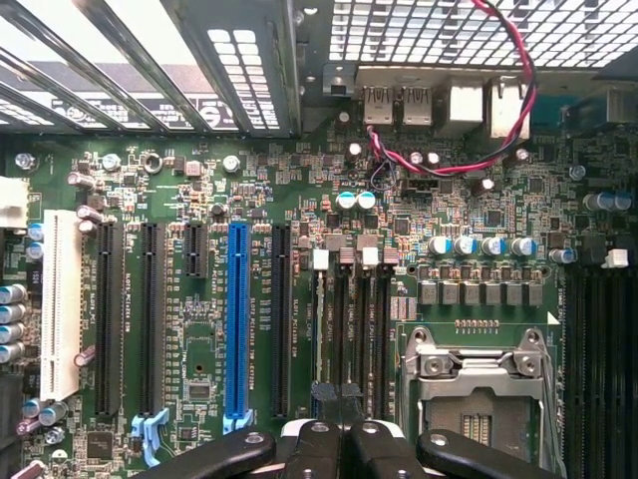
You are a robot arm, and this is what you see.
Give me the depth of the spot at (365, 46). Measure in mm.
144 millimetres.
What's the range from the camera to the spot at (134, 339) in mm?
190 millimetres.
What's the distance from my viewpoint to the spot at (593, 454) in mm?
190 millimetres.
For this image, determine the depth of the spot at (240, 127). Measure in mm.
178 millimetres.
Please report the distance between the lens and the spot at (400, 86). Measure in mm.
174 millimetres.
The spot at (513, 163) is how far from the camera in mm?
188 millimetres.
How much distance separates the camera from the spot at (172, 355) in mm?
190 millimetres.
